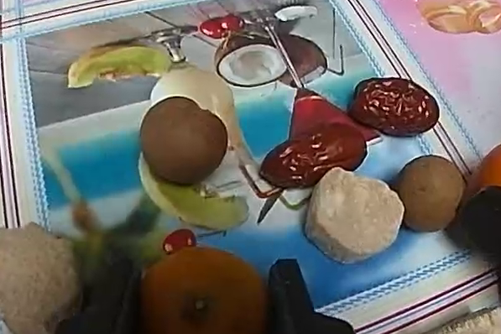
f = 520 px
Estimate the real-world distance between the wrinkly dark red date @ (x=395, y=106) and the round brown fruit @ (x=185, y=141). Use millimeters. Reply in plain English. Estimated: 70 mm.
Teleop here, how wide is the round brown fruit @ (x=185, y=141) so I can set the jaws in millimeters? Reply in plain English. Around 25 mm, I'd say.
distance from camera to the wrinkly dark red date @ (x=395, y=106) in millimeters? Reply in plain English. About 159 mm.
